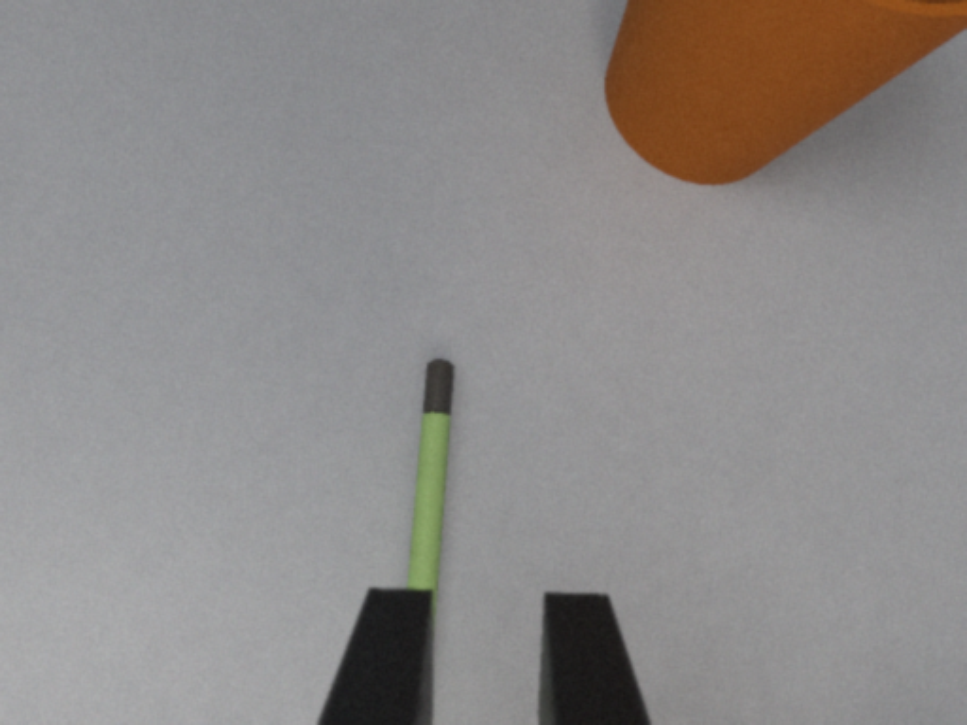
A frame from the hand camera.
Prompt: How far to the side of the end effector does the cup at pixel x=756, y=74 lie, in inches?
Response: 2.4 in to the right

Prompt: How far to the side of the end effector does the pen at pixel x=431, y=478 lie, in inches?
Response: 0.6 in to the left

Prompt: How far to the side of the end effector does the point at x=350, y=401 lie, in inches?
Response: 1.4 in to the left

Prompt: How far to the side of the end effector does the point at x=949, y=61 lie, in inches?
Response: 6.2 in to the right

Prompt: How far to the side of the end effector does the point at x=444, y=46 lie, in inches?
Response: 0.6 in to the left

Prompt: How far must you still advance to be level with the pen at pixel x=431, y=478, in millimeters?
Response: 81 mm

